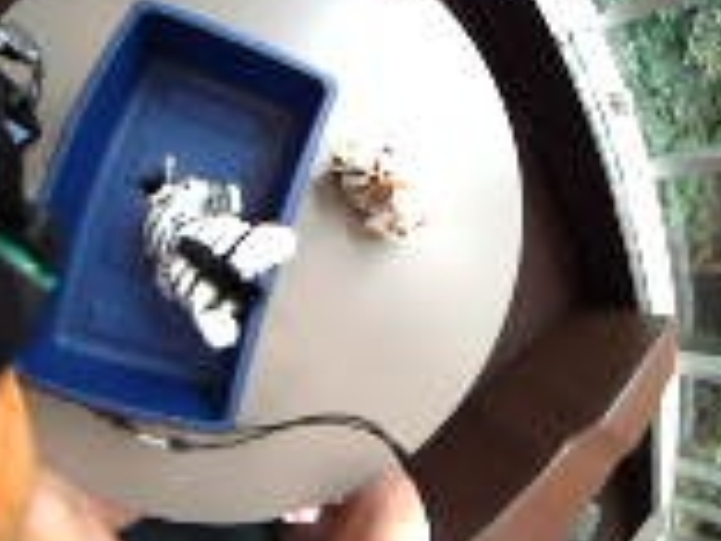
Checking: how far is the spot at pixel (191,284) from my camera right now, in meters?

Around 0.276 meters

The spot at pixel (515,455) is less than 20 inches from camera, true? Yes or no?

No

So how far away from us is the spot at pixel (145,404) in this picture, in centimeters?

Around 29.1 centimeters

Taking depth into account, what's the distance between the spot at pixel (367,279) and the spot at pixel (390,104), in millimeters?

Around 261 millimeters

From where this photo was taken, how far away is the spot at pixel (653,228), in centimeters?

Around 113.8 centimeters

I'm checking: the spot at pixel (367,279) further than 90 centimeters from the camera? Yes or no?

No

